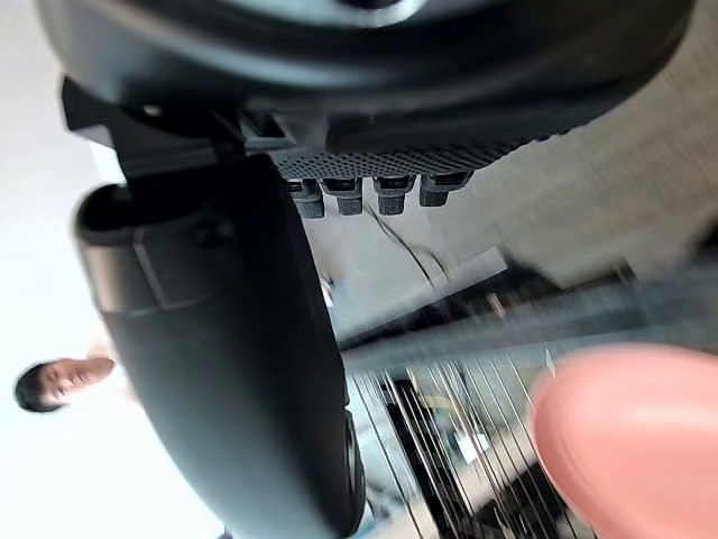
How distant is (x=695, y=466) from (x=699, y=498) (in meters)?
0.025

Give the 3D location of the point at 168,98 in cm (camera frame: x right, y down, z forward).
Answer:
(-2.7, -2.4, 4.7)

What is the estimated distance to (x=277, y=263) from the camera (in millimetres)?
55

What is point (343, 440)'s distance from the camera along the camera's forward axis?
0.073 meters

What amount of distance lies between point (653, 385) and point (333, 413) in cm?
25.8

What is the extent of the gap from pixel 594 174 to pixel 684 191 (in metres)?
0.136

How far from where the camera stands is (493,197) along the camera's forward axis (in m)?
0.795

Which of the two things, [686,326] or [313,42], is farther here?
[686,326]

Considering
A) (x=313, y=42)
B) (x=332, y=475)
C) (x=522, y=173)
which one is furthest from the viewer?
(x=522, y=173)

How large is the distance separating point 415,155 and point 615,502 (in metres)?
0.353

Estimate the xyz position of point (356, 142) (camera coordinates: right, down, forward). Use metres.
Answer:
(-0.002, -0.024, 0.061)

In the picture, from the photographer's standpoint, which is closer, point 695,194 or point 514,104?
point 514,104

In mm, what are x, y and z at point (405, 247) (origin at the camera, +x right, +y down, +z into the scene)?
(134, -86, 1122)

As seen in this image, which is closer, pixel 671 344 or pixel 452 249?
pixel 671 344

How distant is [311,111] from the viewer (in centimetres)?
5.1

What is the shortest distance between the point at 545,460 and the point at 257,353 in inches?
12.86

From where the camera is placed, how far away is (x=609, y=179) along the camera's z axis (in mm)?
591

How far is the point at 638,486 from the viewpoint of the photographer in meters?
0.262

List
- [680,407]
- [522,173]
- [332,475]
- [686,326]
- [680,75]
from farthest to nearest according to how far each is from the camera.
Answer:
[522,173] → [680,75] → [680,407] → [686,326] → [332,475]

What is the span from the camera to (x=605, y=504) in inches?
10.91

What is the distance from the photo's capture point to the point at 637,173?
1.821 feet

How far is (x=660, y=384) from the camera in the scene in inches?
8.75

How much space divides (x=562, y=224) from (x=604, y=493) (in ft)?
1.718
